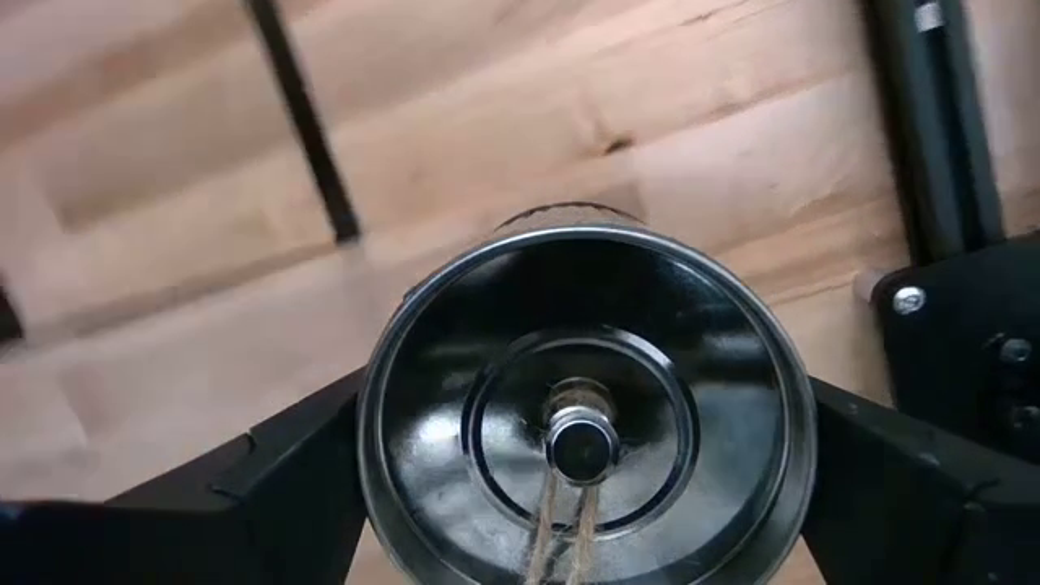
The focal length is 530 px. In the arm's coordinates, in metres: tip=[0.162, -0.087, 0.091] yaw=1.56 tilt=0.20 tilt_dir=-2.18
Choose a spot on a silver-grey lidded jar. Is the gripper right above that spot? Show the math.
Silver-grey lidded jar: at (580, 405)
Going straight down, the gripper lands at: (579, 383)
Offset right in the picture ≈ 0.002 m
Offset up in the picture ≈ 0.008 m, after correcting for the viewing angle (in raw pixels, the point is below the landing spot)
Picture right, in the arm's axes = (cos(yaw), sin(yaw)) = (cos(1.56), sin(1.56)) = (0.011, 1.000)
Picture up, in the arm's axes = (-sin(yaw), cos(yaw)) = (-1.000, 0.011)
Move = offset right × picture right + offset up × picture up = 0.002 × (0.011, 1.000) + 0.008 × (-1.000, 0.011) = (-0.008, 0.002) m
Goal = tip + move = (0.162, -0.087) + (-0.008, 0.002) = (0.154, -0.085) m
Length of the move = √((-0.008)² + 0.002²) = 0.008 m
Lined up (within 0.02 m)? 0.008 < 0.02, so yes
